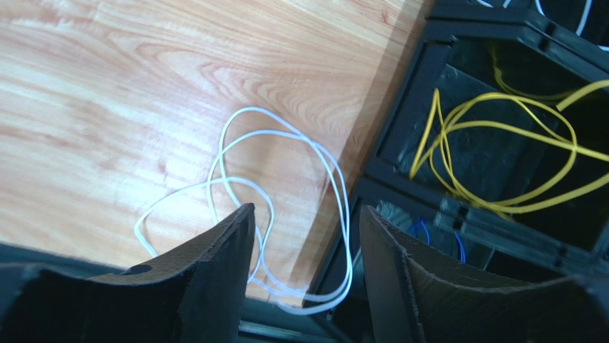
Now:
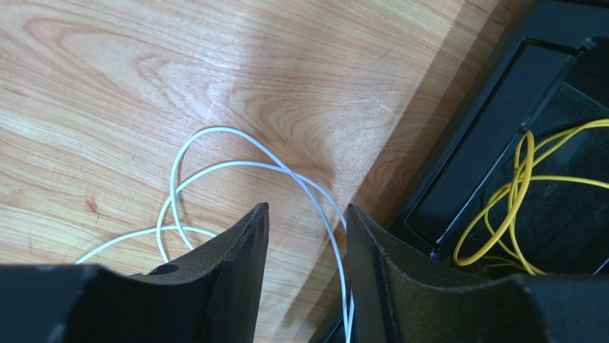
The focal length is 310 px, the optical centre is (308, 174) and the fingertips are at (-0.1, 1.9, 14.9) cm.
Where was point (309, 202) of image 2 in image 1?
[311, 159]
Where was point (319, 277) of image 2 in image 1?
[321, 220]
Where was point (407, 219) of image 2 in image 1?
[376, 154]
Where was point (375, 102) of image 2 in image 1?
[348, 88]
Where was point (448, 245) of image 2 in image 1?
[404, 166]
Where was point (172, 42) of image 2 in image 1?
[223, 55]
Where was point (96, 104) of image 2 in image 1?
[173, 95]
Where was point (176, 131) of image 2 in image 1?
[223, 112]
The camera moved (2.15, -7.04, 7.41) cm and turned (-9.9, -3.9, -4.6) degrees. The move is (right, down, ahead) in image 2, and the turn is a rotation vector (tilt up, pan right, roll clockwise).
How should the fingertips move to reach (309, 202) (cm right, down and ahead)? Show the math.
Match in image 1: (311, 159)
Lens distortion: small
With the camera's turn undone = (311, 159) rotated by (9.9, 3.9, 4.6) degrees = (336, 105)
Disparity in y = 105 - 202 = -97 px
Pixels from centre = 105 - 174 = -69 px
Depth = (focal length * move down - pixels from centre * move ahead) / disparity = (310 * (-7.04) - (-69) * 7.41) / (-97) = (-2182.4 - (-511.29)) / (-97) = -1671.11 / (-97) = 17.2 cm
Right of the camera = (x - centre x) * depth / focal length = (309 - 308) * 17.2 / 310 = 0.1 cm
Down from the camera = (y - centre y) * depth / focal length = (202 - 174) * 17.2 / 310 = 1.6 cm
From the fingertips = (right, down, depth) - fingertips = (0.1, 1.6, 17.2) - (-0.1, 1.9, 14.9) = (0.2, -0.3, 2.3) cm
Between the fingers? no
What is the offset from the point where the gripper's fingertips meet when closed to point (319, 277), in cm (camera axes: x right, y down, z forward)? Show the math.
Match in image 1: (321, 220)
Lens distortion: small
With the camera's turn undone = (321, 220) rotated by (9.9, 3.9, 4.6) degrees = (340, 168)
Disparity in y = 168 - 277 = -109 px
Pixels from centre = 168 - 174 = -6 px
Depth = (focal length * move down - pixels from centre * move ahead) / disparity = (310 * (-7.04) - (-6) * 7.41) / (-109) = (-2182.4 - (-44.46)) / (-109) = -2137.94 / (-109) = 19.6 cm
Right of the camera = (x - centre x) * depth / focal length = (319 - 308) * 19.6 / 310 = 0.7 cm
Down from the camera = (y - centre y) * depth / focal length = (277 - 174) * 19.6 / 310 = 6.5 cm
From the fingertips = (right, down, depth) - fingertips = (0.7, 6.5, 19.6) - (-0.1, 1.9, 14.9) = (0.8, 4.6, 4.7) cm
Between the fingers? no
